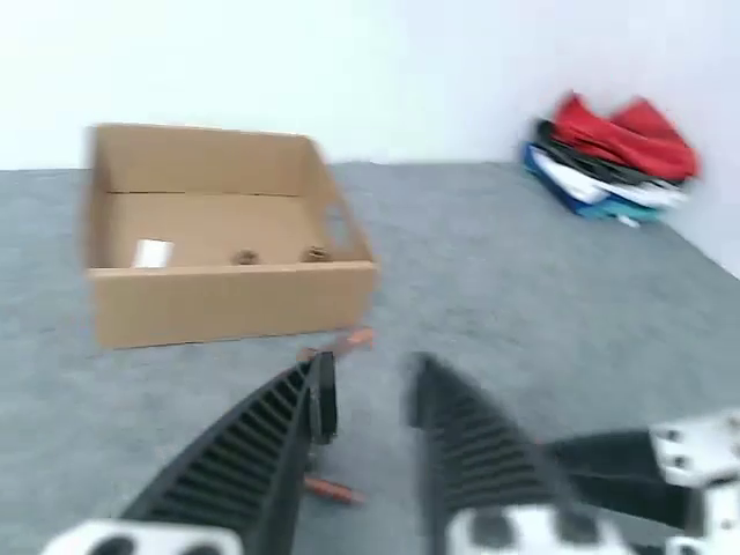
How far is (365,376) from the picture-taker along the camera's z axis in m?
0.34

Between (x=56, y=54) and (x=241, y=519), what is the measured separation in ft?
1.58

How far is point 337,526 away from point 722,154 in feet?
2.06

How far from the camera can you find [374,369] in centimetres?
34.3

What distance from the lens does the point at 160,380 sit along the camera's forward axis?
29.9 centimetres

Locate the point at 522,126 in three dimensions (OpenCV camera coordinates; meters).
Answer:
(0.209, -0.185, 0.675)

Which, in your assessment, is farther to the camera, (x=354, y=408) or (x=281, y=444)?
(x=354, y=408)

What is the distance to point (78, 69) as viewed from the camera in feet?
1.48

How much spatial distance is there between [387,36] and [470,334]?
0.32 meters

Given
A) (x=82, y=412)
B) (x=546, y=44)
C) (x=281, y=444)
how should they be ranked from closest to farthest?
(x=281, y=444), (x=82, y=412), (x=546, y=44)

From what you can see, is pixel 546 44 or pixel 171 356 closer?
pixel 171 356

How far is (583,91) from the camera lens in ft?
2.19

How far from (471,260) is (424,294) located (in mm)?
74

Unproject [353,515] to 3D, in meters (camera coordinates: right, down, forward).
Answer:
(-0.003, 0.130, 0.282)

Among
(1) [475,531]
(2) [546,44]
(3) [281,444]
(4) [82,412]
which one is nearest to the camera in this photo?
(1) [475,531]

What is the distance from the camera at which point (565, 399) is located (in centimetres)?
40.4

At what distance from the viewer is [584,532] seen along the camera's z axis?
2.73 inches

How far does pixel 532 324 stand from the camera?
1.451ft

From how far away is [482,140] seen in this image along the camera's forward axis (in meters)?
0.67

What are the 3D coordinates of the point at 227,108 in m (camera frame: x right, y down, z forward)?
(-0.130, -0.161, 0.520)

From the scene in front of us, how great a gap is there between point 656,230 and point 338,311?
47.0 centimetres

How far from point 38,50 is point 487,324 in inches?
16.82

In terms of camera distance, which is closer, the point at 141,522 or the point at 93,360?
the point at 141,522
